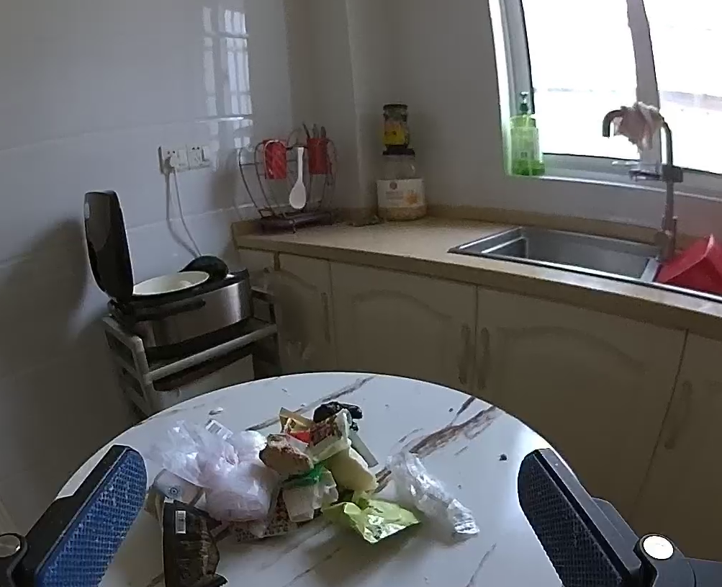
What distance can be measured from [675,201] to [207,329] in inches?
49.39

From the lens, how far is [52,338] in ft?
3.29

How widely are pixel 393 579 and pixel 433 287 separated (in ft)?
2.22

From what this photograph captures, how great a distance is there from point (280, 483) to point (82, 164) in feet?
3.56

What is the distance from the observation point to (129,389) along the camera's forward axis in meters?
1.08

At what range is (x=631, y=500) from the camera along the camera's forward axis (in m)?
0.69

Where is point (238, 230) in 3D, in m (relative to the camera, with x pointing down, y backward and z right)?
(-0.206, -1.386, -0.392)

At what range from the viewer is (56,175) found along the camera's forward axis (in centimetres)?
96.1

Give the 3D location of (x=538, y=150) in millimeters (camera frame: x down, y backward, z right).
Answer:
(-437, -1220, 539)

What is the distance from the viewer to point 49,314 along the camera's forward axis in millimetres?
992

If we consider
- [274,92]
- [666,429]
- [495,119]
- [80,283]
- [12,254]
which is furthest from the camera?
[274,92]

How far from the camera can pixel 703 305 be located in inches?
22.94

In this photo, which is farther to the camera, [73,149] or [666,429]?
[73,149]

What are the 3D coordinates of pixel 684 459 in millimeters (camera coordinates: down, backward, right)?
(286, -608, 600)

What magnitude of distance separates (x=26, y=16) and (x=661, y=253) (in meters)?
1.80

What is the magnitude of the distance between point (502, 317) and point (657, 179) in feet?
1.86

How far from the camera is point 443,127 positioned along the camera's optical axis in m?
1.38

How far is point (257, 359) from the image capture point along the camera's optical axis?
1211 millimetres

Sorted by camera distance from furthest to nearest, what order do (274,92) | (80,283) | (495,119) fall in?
(274,92) > (495,119) > (80,283)

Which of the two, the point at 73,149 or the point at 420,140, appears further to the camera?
the point at 420,140

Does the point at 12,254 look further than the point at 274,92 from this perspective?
No

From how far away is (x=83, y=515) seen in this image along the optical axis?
70 mm

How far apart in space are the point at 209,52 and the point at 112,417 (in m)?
1.20
